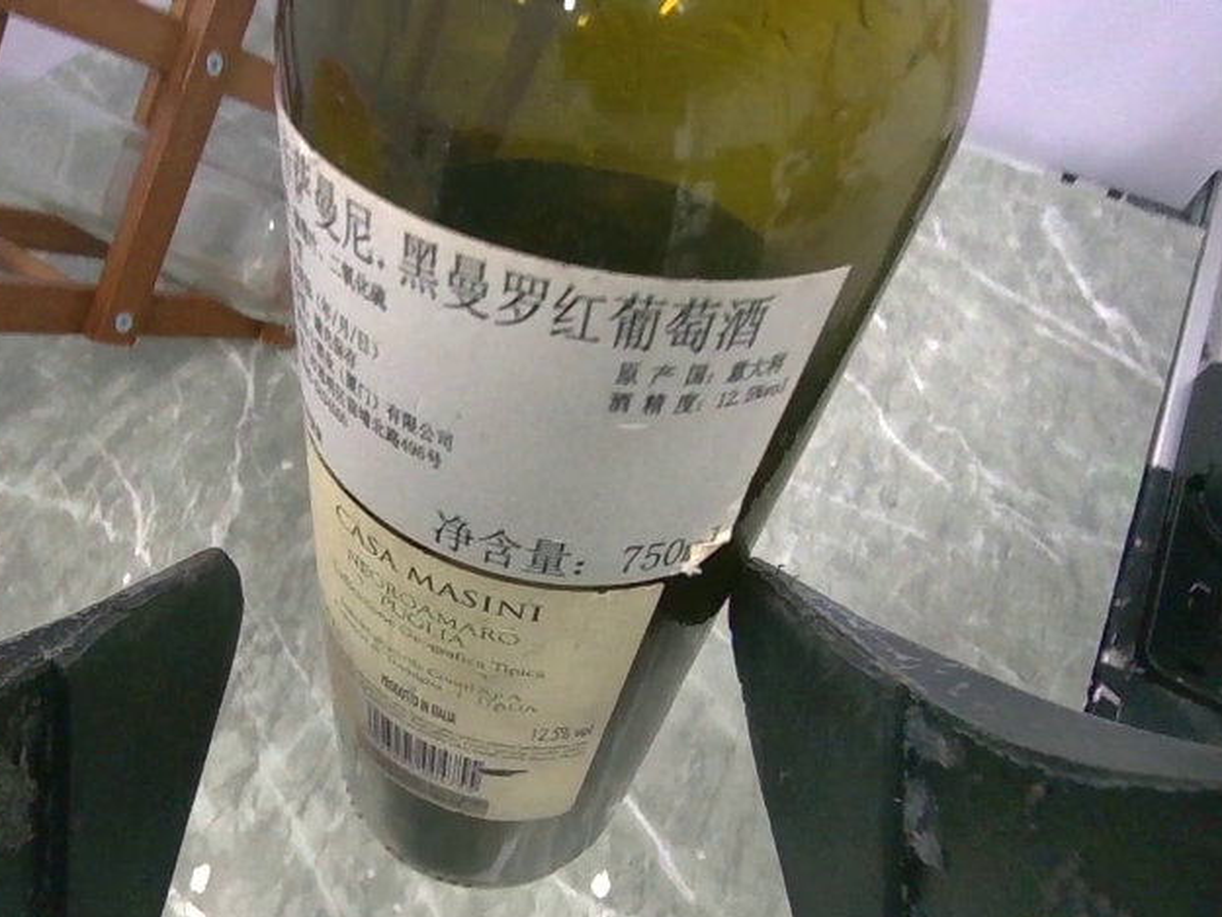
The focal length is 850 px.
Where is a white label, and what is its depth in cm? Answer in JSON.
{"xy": [544, 395], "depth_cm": 8.5}
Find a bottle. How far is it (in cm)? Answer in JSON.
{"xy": [607, 184], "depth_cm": 7.3}
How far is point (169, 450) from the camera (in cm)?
40.0
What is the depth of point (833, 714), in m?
0.101
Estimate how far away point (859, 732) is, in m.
0.093
